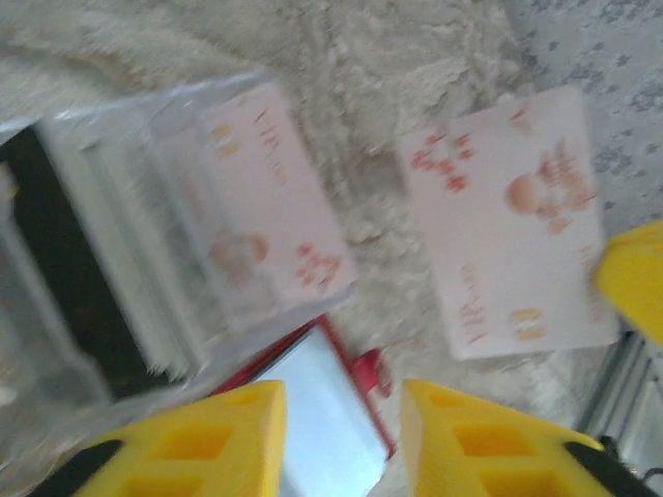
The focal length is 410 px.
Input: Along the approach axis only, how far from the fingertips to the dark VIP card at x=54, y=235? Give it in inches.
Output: 1.8
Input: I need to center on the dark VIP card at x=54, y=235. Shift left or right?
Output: left
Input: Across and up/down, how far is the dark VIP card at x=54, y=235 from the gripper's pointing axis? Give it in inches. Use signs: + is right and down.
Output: -3.6, -0.8
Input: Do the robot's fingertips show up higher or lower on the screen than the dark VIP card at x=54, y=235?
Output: lower
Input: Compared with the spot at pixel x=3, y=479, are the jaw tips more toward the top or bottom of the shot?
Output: top
